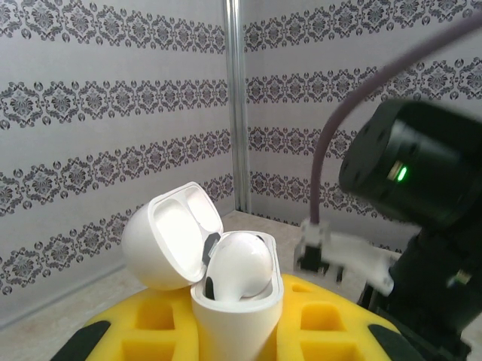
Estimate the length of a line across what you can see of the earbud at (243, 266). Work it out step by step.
Real size: about 1.5 cm
Edges: (208, 266), (273, 266)
Size in pixels = 273 - 208 = 65 px
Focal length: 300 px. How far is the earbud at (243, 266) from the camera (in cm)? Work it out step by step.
Distance = focal length * real size / size in pixels = 300 * 1.5 / 65 = 6.9 cm
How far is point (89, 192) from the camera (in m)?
0.575
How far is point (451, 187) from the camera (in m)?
0.159
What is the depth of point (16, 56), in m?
0.457
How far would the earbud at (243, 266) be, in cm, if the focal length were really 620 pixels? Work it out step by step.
Distance = focal length * real size / size in pixels = 620 * 1.5 / 65 = 14.3 cm
